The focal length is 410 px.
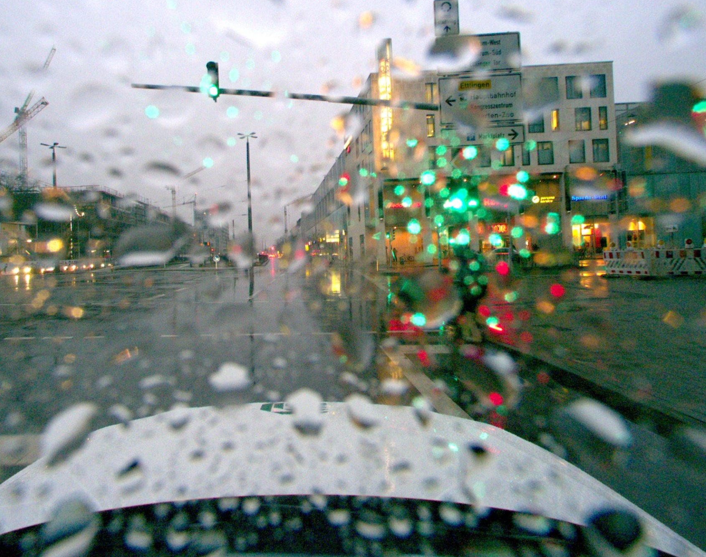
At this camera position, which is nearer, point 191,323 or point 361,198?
point 191,323

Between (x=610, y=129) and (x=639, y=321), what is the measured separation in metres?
4.40

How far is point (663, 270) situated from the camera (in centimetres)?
1653

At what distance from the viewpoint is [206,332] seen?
749 centimetres

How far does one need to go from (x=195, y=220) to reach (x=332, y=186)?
23463 millimetres

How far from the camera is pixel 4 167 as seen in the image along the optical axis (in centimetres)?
6809

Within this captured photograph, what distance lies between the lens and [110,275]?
37885 millimetres

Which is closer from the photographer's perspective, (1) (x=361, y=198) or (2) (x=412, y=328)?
(2) (x=412, y=328)

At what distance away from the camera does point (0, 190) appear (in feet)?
211

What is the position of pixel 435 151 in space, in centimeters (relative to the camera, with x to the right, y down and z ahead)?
(200, -321, 1057)

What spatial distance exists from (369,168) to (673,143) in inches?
1387

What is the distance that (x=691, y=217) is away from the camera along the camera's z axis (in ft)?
58.8

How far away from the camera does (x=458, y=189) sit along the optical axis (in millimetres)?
49704

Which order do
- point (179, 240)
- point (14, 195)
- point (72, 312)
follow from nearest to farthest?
point (72, 312) → point (179, 240) → point (14, 195)

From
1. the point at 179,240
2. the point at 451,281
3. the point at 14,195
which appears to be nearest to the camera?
the point at 451,281

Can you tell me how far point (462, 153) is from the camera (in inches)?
415

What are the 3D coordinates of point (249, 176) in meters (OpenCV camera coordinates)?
(-11.82, -11.19, 43.42)

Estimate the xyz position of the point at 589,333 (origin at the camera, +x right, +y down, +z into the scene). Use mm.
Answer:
(3692, 845, 7323)

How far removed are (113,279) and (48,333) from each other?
118 feet

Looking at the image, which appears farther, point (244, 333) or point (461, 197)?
point (461, 197)

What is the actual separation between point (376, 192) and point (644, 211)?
94.4 ft

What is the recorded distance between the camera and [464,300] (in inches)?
225

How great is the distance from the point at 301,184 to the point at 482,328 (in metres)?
51.8
